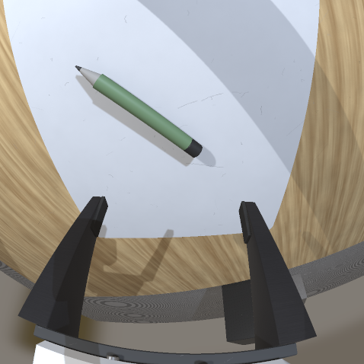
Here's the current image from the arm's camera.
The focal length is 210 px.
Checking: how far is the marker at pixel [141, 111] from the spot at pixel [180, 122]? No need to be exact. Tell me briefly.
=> 41 millimeters or so.
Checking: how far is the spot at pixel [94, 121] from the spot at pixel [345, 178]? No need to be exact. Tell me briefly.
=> 326 millimeters or so.
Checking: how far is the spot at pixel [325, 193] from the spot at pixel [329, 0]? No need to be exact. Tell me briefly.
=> 249 millimeters or so.
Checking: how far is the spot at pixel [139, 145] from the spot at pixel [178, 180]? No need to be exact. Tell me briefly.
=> 61 millimeters or so.
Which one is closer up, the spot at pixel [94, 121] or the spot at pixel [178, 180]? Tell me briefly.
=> The spot at pixel [94, 121], it seems.
